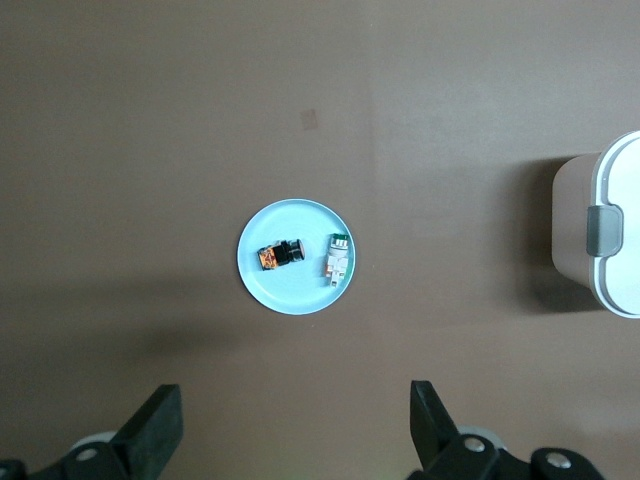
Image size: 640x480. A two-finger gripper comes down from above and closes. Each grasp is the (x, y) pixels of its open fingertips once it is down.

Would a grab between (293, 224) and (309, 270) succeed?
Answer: Yes

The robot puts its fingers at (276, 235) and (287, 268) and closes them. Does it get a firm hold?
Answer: Yes

